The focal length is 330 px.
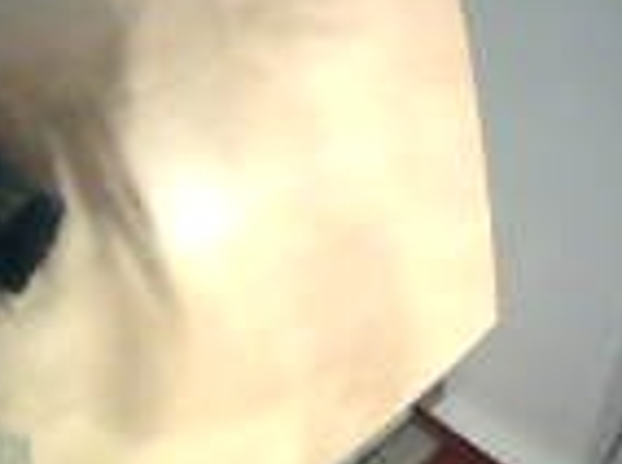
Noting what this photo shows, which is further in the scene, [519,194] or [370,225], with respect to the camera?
[519,194]

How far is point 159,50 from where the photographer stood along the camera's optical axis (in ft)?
0.35

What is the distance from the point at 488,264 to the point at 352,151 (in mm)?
153

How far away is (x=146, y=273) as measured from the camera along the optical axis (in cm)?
12.4

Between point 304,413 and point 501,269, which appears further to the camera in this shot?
point 501,269

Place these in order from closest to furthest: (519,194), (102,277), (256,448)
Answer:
(102,277) → (256,448) → (519,194)

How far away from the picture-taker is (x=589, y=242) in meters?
0.53

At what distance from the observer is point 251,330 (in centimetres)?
15.0

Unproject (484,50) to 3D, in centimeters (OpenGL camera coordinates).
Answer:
(34.6, 38.9, -56.9)

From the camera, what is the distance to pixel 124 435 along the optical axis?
129mm

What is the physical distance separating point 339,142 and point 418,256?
86 mm

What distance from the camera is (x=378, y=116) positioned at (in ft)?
0.51

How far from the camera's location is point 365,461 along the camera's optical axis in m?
1.36

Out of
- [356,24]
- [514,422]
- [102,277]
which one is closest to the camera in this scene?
[102,277]

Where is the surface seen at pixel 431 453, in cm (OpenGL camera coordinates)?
(50.2, -101.9, -124.9)

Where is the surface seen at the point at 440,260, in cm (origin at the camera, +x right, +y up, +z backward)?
(8.3, -1.9, -20.0)

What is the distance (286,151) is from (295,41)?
0.155ft

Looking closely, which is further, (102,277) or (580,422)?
(580,422)

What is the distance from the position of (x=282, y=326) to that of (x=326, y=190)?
68 mm

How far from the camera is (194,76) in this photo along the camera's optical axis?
0.380 ft

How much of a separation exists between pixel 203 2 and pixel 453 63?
0.14m

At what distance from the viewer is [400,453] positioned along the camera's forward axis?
132.0cm
